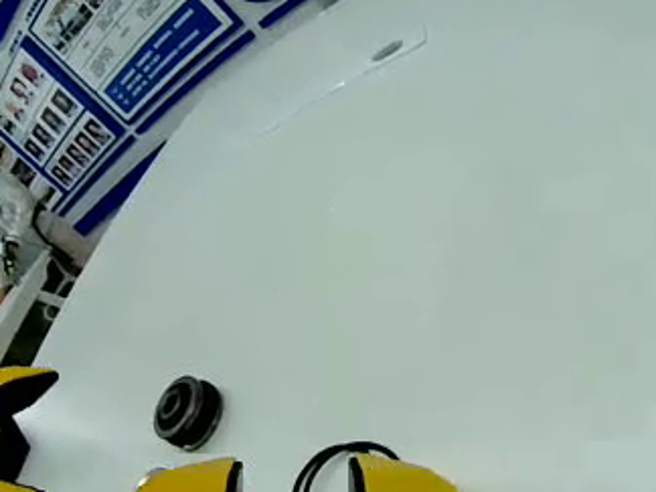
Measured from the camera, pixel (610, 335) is 0.121 meters away.
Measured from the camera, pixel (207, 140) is 0.707 meters away.
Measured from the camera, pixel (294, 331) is 0.231 meters away.
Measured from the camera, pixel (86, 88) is 2.387 meters away.
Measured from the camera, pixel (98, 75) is 2.321 meters away.
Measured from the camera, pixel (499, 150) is 0.220 meters away.
